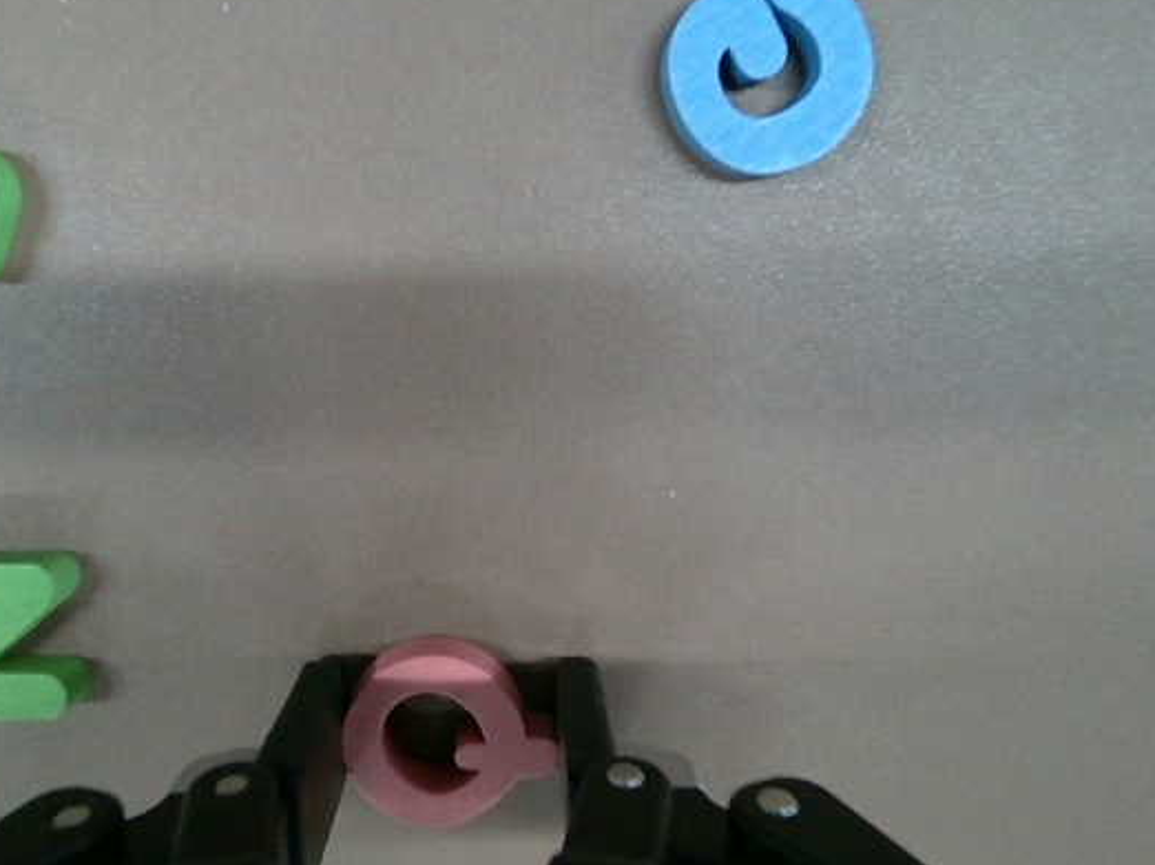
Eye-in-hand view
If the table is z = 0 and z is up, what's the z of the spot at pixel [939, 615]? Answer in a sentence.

The spot at pixel [939, 615] is 0.0 in above the table.

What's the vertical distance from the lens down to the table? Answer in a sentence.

The lens's height over the table is 5.8 in.

